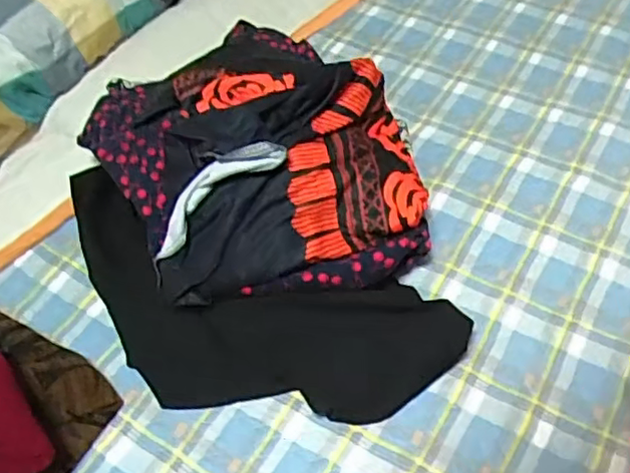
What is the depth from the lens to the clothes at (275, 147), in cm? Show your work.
Opposite edges: (147, 242), (399, 123)
Real span across the line of sight ≈ 30.2 cm
Apparent span = √((399 − 147)² + (242 − 123)²) = 279 px
Focal length ≈ 650 px
Distance = focal length × real span / apparent span = 650 × 30.2 / 279 = 70.4 cm
